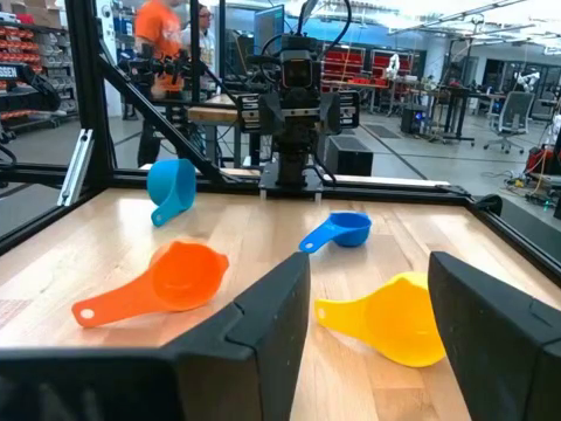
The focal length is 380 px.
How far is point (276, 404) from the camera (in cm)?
7.0
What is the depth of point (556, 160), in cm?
414.5
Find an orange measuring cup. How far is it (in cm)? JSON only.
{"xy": [178, 284], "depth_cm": 39.3}
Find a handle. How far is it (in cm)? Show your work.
Position in the image: (329, 229)
Edges: (299, 248), (339, 225)
Apparent size = √((339 - 299)² + (248 - 225)²) = 46 px
Real size ≈ 6.7 cm
Distance from the camera = focal length · real size / apparent size = 380 · 6.7 / 46 = 55.3 cm
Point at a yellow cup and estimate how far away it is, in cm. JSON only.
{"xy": [386, 319], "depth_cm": 35.1}
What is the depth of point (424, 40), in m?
5.216
